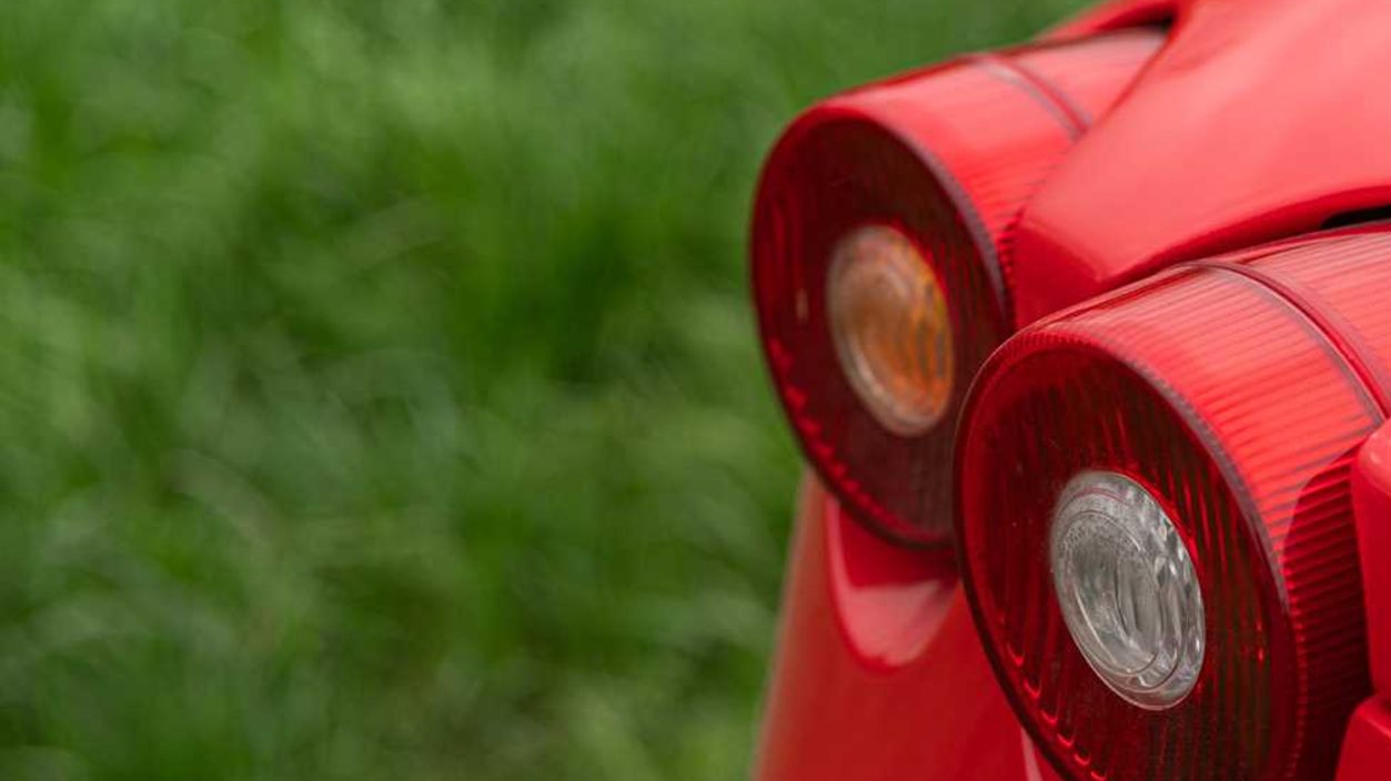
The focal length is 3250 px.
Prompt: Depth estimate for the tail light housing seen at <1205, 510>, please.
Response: 0.796 m

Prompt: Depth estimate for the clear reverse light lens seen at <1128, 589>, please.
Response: 0.832 m

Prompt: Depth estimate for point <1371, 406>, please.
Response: 0.795 m

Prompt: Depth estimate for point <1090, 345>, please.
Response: 0.802 m

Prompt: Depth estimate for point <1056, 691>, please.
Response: 0.861 m

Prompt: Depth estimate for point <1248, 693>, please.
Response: 0.799 m

